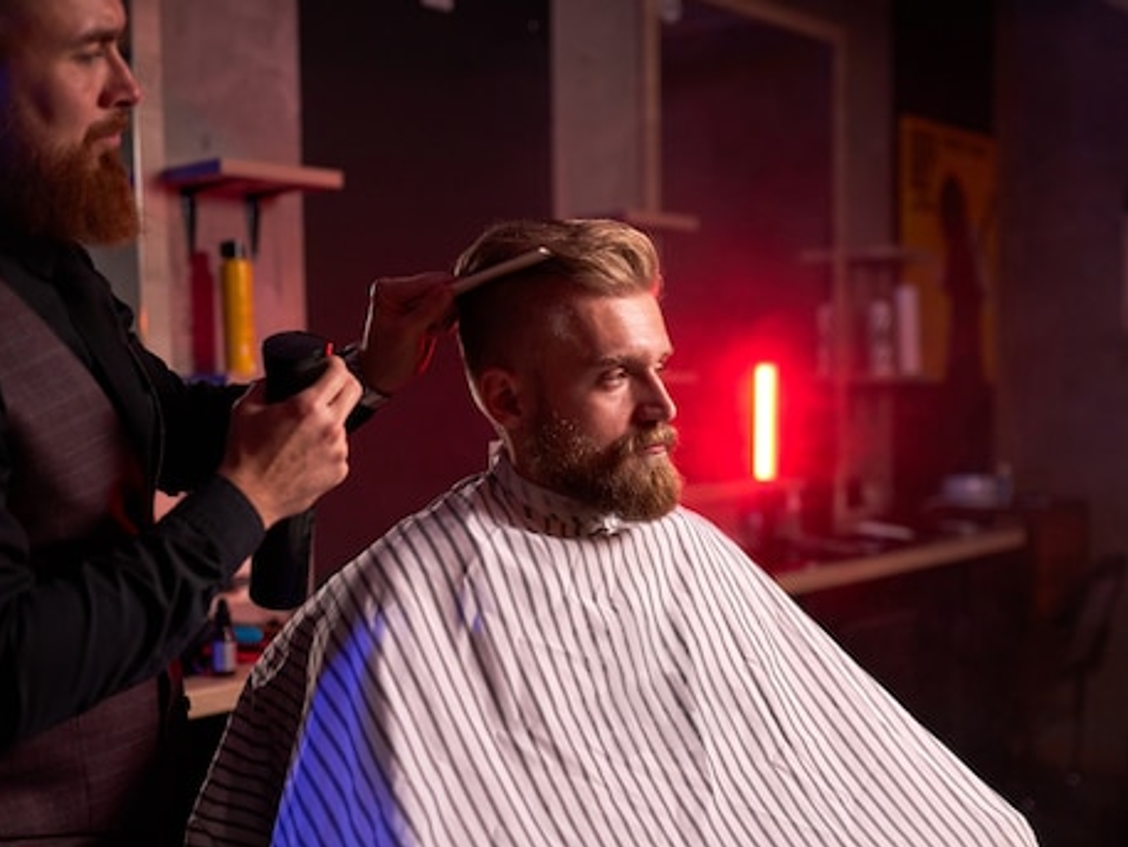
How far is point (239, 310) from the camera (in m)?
2.520
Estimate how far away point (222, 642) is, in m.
2.264
